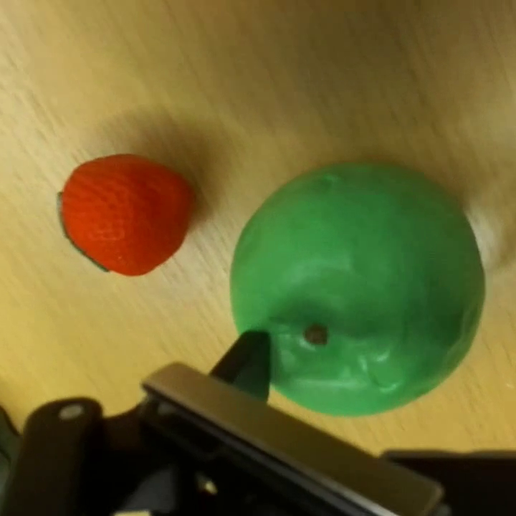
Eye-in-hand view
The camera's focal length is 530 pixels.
**Question:** As a shutter curtain closes across the frame starting from the left, which is hidden last, the apple @ (360, 278) or the small red fruit @ (127, 196)?
**Answer:** the apple

**Question:** If the image were rotated by 180 degrees, would the small red fruit @ (127, 196) lie to the right or left of the apple @ (360, 278)?
**Answer:** right

**Question:** Suppose the wrist-camera picture is spun 180 degrees. Of the small red fruit @ (127, 196) or the apple @ (360, 278), which ends up closer to the image's bottom?
**Answer:** the small red fruit

